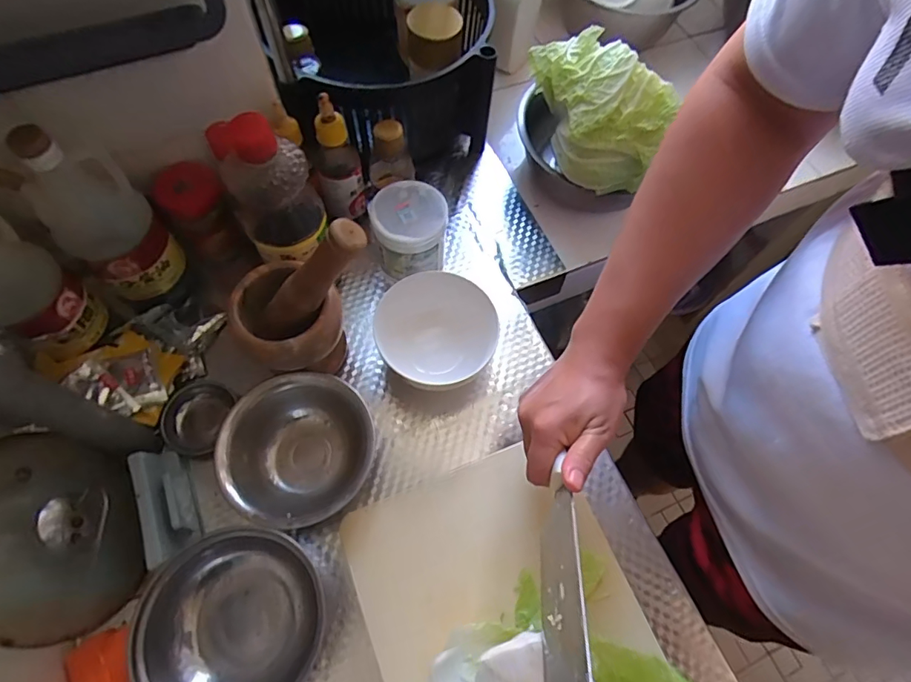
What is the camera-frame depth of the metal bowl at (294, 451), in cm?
47.8
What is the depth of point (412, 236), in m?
0.533
